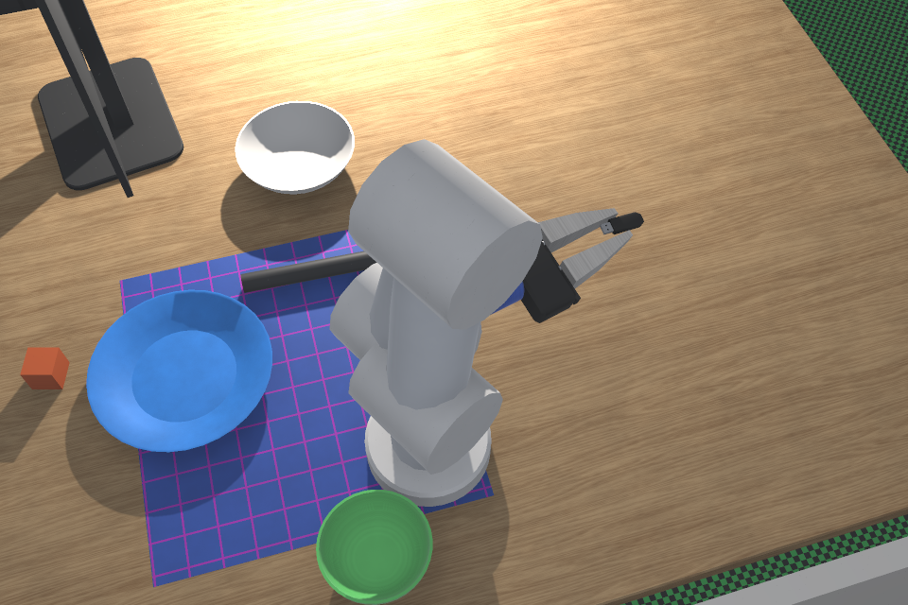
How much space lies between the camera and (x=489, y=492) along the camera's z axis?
107.6cm

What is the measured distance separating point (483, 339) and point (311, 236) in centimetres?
27.8

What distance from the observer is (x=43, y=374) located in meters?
1.116

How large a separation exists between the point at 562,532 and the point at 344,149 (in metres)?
0.604

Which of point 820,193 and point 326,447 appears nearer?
point 326,447

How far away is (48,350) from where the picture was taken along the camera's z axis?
1.134m

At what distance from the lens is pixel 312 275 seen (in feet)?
3.981

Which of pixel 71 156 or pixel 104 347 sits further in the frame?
pixel 71 156

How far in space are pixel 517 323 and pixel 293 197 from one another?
0.364 metres

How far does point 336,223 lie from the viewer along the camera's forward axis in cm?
128.1

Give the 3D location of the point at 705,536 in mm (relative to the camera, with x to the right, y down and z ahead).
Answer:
(278, 259, 1048)

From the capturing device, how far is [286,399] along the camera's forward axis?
1139 millimetres

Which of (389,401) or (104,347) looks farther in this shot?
(104,347)

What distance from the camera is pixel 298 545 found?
104.3cm

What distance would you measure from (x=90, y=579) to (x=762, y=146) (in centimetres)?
103.8

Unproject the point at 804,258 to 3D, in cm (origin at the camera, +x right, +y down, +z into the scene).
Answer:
(46.1, -5.8, 124.8)

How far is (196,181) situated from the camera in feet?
4.335
